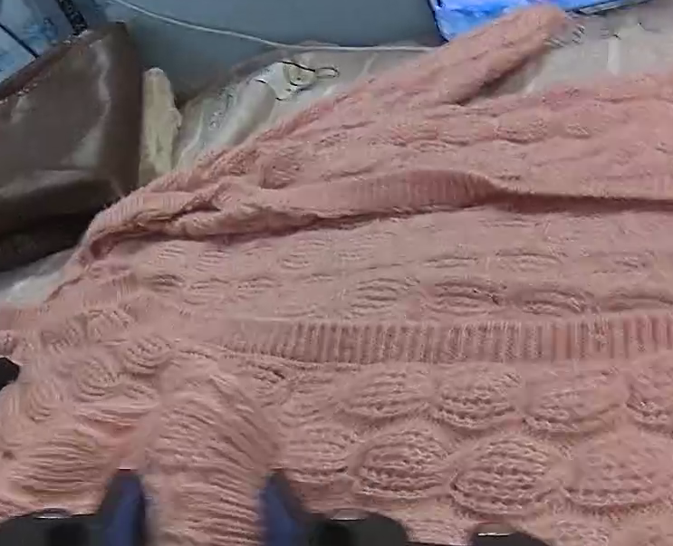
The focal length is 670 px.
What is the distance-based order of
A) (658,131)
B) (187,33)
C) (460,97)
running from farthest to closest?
1. (187,33)
2. (460,97)
3. (658,131)

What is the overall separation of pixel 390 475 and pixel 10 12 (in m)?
0.593

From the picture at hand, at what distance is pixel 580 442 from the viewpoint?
0.144m

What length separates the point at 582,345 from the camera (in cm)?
16.7

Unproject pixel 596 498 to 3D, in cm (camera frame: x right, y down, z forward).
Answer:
(5.7, 4.6, 13.0)

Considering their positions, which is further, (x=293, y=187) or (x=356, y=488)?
(x=293, y=187)

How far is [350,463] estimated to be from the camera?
16.1 centimetres

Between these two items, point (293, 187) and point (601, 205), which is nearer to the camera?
point (601, 205)

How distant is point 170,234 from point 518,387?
0.700ft

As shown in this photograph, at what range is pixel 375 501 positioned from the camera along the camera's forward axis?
0.152 meters

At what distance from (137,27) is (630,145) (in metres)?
0.429

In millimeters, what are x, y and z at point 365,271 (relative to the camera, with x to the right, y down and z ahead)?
(10, -1, 235)

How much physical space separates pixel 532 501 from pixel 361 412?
54 mm

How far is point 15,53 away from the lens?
59.6 cm

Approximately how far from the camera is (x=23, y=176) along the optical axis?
40.0cm

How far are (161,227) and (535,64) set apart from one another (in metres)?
0.217

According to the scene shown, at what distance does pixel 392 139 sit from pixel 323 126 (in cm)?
4.7

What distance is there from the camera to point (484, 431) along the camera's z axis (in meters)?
0.157

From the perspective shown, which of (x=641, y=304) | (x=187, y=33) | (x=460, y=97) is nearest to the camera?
(x=641, y=304)

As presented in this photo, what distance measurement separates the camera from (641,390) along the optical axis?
0.149 m

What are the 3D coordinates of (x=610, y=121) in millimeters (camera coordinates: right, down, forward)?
(114, -62, 256)

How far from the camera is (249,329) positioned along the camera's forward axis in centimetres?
22.5

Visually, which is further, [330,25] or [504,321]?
[330,25]
